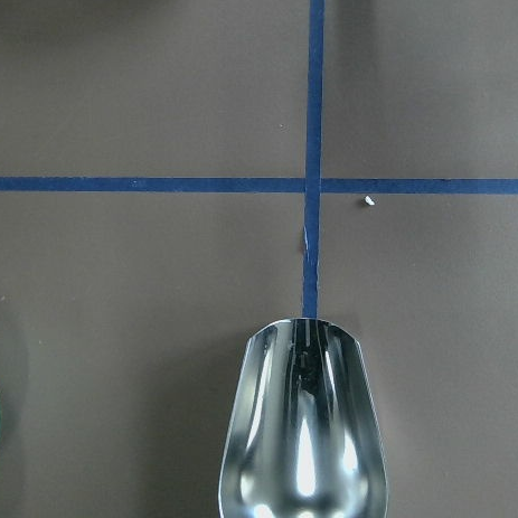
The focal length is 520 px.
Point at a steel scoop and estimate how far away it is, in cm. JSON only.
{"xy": [336, 476], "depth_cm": 30.7}
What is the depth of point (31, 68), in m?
0.372
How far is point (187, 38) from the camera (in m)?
0.366
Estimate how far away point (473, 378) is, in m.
0.334
